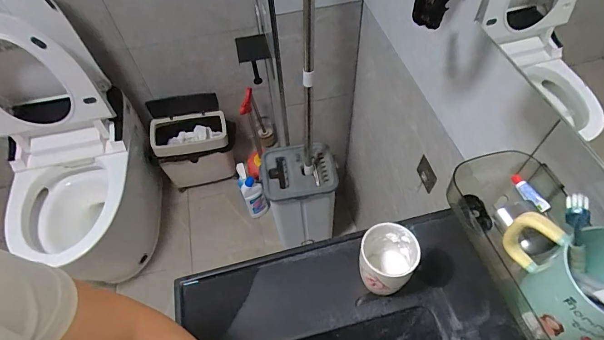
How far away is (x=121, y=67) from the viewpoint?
4.506 feet

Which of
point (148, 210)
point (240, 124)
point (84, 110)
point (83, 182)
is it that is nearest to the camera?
point (84, 110)

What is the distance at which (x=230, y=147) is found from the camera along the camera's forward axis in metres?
1.53

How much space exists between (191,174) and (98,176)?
15.01 inches

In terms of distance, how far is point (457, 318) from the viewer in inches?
20.08

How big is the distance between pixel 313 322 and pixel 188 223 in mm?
1186

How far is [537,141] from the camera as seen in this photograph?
1.398 feet

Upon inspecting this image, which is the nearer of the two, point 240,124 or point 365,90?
point 365,90

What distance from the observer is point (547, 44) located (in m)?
1.65

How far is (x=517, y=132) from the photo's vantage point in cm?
45.3

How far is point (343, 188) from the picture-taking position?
1.51 meters

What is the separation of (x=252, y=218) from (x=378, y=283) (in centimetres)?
120.4

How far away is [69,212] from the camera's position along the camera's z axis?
1.40m

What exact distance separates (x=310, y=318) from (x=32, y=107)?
1393 millimetres

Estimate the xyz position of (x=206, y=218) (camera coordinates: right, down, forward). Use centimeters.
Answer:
(-44.4, 22.6, 166.9)

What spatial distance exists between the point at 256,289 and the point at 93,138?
3.493 ft

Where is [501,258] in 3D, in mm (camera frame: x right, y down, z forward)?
(228, 102, 409)

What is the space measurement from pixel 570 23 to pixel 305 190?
2.10 meters

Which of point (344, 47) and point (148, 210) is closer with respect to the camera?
point (344, 47)

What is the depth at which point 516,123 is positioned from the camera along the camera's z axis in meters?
0.45

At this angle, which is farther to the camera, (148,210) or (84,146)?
(148,210)

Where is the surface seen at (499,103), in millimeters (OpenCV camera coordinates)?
(314, -105, 568)

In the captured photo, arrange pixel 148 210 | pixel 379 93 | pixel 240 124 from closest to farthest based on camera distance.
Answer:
pixel 379 93 < pixel 148 210 < pixel 240 124
